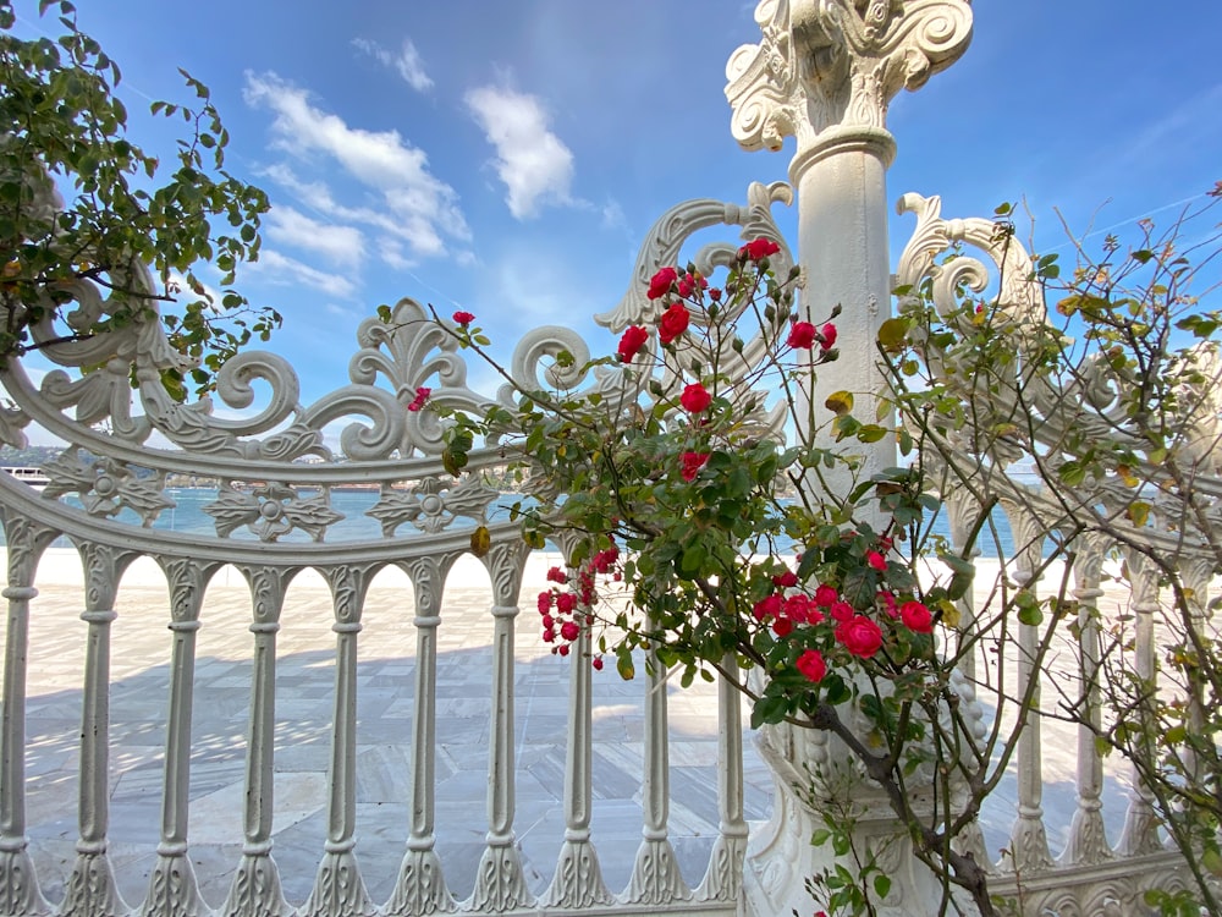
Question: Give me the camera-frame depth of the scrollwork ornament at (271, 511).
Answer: 4.0 feet

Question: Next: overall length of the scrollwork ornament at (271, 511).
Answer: 0.8 feet

